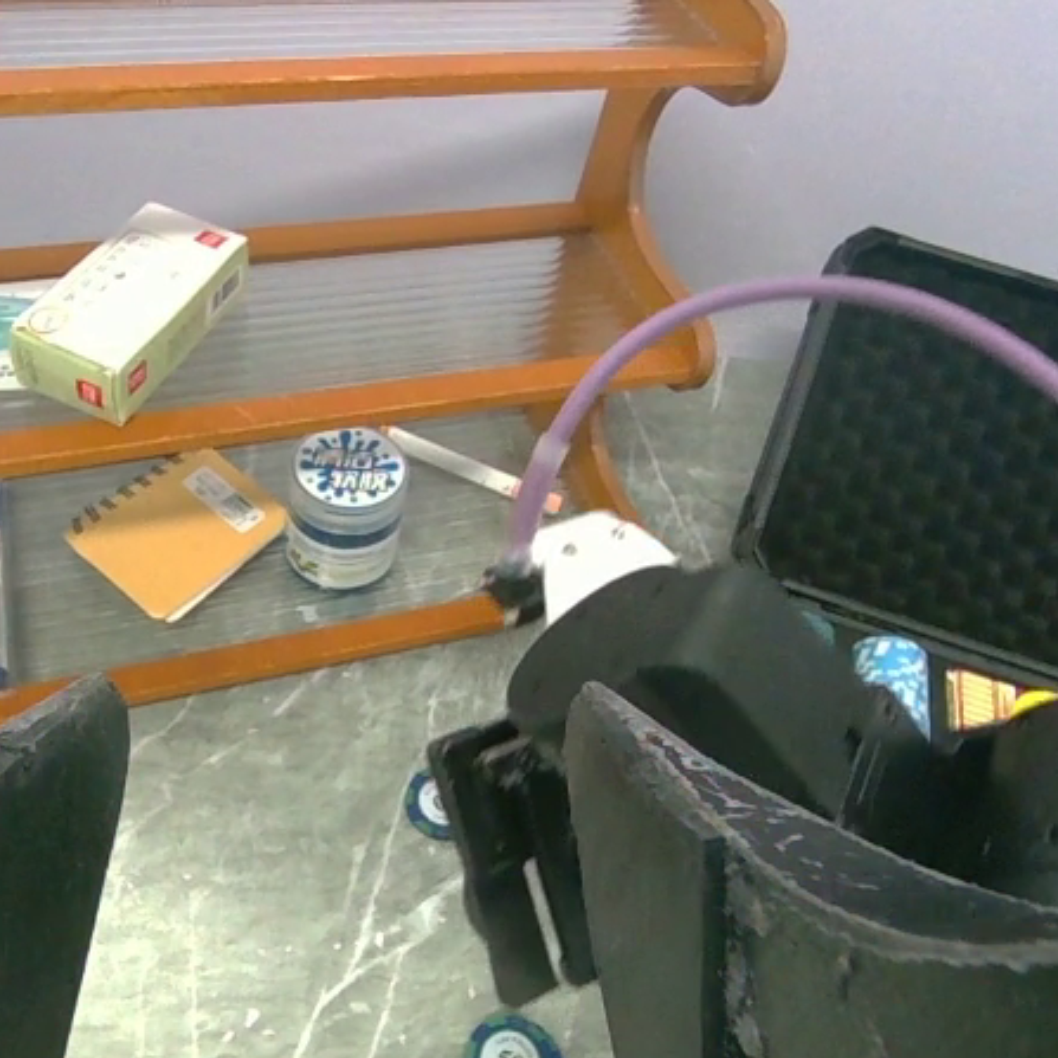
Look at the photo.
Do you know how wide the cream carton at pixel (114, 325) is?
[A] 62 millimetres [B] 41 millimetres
[A] 62 millimetres
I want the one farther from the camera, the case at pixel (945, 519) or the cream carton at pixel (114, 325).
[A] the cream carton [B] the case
[B] the case
